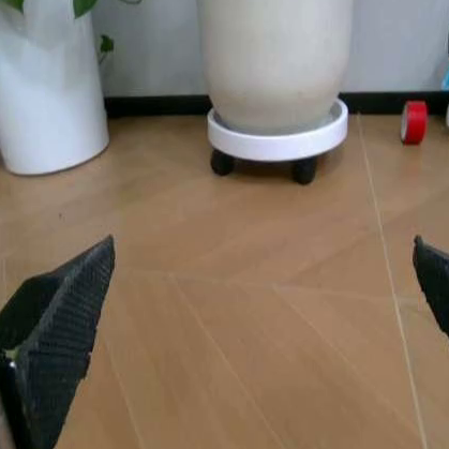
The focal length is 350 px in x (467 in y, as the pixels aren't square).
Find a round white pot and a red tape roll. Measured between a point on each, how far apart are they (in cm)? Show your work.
Round white pot: at (275, 41), depth ≈ 74.7 cm
Red tape roll: at (414, 123), depth ≈ 99.5 cm
Gap in the image plane ≈ 44.2 cm
Depth gap = 99.5 - 74.7 = 24.8 cm
Total distance = sqrt(gap in the image plane^2 + depth gap^2) = sqrt(44.2^2 + 24.8^2) = 50.7 cm
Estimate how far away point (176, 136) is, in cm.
125.0
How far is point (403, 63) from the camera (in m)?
1.185
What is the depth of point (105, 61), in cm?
142.3
